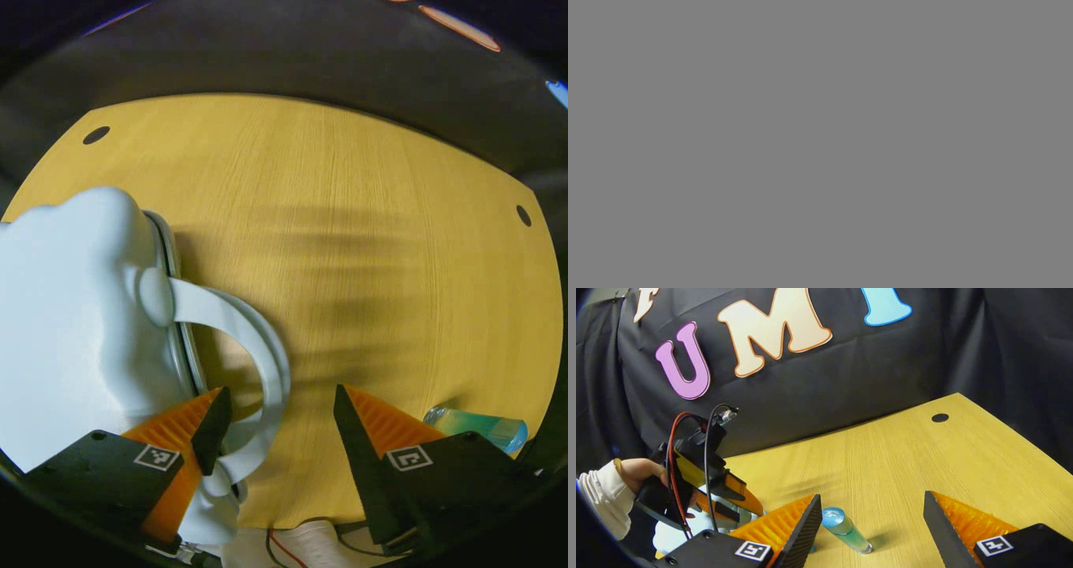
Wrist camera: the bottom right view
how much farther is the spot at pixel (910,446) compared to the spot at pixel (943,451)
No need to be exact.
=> About 8 cm
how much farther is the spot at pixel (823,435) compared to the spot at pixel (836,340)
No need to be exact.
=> About 16 cm
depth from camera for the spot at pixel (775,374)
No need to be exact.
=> About 69 cm
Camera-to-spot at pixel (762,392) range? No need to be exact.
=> About 72 cm
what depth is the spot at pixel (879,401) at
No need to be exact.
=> About 71 cm
